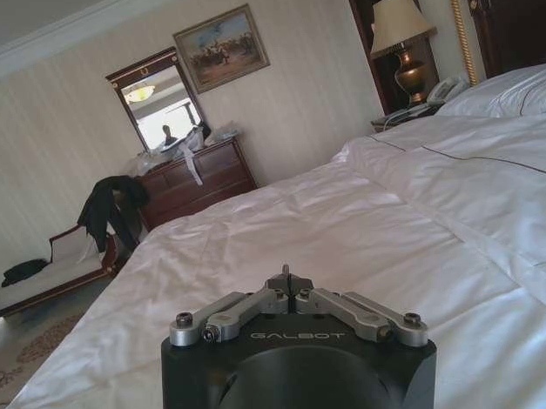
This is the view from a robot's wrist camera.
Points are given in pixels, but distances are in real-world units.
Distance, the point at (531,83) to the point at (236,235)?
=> roughly 1.26 meters
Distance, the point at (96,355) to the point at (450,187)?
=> roughly 0.89 meters
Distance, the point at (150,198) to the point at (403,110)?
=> roughly 2.37 meters
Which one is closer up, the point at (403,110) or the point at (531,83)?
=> The point at (531,83) is closest.
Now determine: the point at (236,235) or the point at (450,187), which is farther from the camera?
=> the point at (236,235)
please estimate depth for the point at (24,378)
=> I'd say 2.25 meters.
